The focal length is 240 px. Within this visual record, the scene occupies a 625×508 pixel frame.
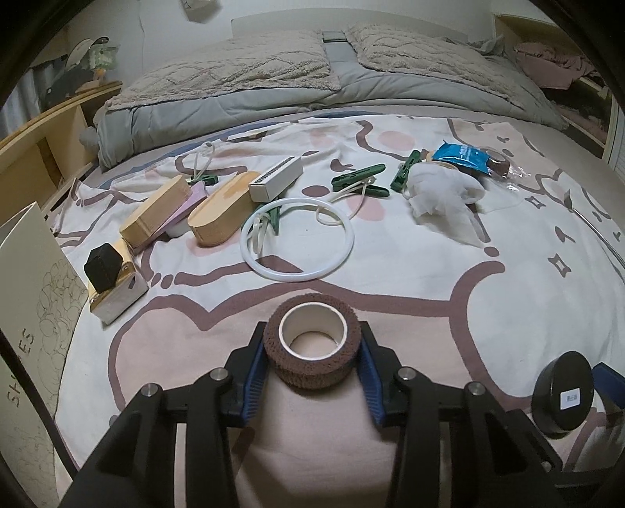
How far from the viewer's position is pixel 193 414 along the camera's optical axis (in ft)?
0.18

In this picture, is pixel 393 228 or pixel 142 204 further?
pixel 142 204

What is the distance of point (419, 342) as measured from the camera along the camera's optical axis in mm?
110

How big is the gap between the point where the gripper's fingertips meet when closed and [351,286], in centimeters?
3.6

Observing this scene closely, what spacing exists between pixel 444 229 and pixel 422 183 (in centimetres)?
3.8

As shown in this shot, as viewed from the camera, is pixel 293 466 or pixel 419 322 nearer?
pixel 293 466

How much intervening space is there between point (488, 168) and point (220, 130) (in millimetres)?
582

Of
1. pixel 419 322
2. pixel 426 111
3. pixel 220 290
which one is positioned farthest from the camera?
pixel 426 111

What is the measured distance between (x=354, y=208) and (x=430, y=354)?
128 mm

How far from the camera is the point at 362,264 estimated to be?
5.95 inches

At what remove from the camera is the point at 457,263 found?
0.14m

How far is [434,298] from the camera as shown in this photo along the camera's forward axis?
0.13 m

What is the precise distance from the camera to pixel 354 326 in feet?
0.32

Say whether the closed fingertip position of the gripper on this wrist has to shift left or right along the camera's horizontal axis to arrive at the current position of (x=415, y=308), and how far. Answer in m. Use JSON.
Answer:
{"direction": "right", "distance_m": 0.059}

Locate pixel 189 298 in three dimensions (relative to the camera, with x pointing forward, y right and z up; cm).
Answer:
(14.7, -8.2, -2.0)

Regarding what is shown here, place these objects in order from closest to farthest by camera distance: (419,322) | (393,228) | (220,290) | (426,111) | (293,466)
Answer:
(293,466), (419,322), (220,290), (393,228), (426,111)

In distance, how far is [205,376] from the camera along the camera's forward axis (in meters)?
0.07

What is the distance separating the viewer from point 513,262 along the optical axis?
13.2 cm

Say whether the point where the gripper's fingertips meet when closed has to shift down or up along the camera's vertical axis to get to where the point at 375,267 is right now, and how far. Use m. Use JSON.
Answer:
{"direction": "up", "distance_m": 0.035}

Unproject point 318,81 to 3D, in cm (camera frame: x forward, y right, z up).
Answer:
(49.2, 2.0, 49.1)

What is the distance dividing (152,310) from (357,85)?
2.270 ft

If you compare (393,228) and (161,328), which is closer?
(161,328)

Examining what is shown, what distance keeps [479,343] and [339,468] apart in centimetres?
9.4

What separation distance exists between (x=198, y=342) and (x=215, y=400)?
0.07 m

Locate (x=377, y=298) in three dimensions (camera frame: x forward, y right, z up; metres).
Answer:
(0.132, 0.038, -0.017)

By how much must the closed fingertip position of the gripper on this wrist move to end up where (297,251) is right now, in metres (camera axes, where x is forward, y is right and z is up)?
(0.035, -0.009, 0.046)

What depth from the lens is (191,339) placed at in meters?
0.13
